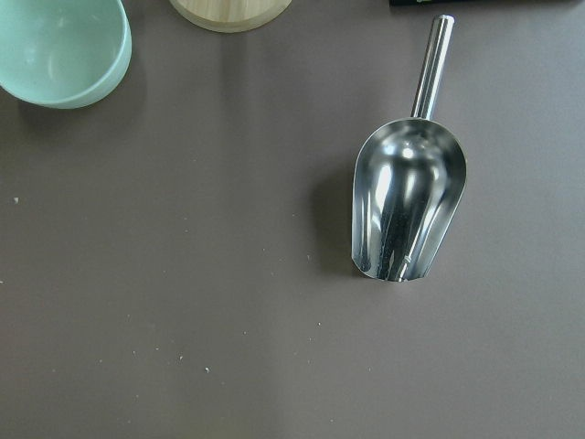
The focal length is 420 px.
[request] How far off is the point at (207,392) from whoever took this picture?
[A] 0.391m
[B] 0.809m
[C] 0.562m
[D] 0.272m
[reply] A
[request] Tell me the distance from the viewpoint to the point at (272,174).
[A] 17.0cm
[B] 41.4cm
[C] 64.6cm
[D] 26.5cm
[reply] B
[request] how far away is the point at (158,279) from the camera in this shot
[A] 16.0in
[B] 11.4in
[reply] A
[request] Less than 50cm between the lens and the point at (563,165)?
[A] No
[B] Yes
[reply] B
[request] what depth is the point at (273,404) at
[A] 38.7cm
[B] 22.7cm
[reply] A
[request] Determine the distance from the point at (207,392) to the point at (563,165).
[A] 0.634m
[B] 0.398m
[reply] B
